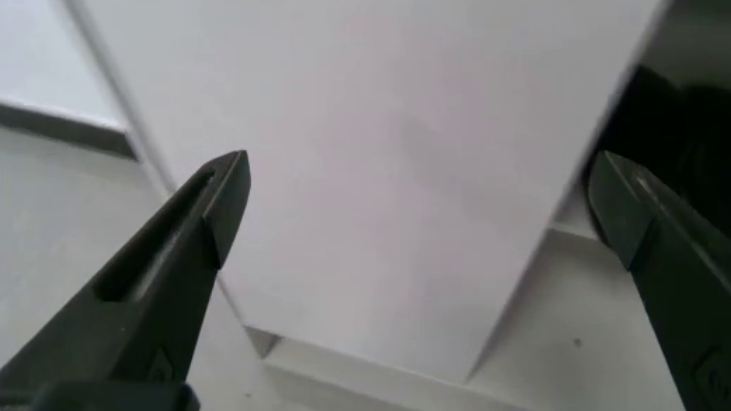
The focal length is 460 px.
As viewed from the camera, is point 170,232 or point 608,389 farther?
point 608,389

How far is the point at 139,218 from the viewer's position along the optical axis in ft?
2.650

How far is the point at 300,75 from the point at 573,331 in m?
0.461

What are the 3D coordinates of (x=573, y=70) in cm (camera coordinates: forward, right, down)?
(19.2, 9.1, -5.9)

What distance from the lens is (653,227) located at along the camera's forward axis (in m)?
0.095

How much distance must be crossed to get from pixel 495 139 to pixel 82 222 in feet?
2.622

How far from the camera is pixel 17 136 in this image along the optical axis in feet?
3.014

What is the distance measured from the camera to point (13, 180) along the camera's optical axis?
86.3 centimetres

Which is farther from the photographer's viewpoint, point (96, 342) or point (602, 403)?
point (602, 403)

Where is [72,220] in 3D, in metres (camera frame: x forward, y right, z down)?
(0.812, -0.501, 0.025)

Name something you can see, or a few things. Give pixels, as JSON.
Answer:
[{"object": "closed door", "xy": [365, 119]}]

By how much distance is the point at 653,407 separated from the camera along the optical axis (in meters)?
0.486

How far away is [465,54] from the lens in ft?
0.667

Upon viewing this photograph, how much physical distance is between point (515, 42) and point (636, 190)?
11.1 centimetres

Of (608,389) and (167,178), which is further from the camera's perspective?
(608,389)

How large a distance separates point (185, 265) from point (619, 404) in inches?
21.65

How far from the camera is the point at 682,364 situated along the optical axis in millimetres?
86

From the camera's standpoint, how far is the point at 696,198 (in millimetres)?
352
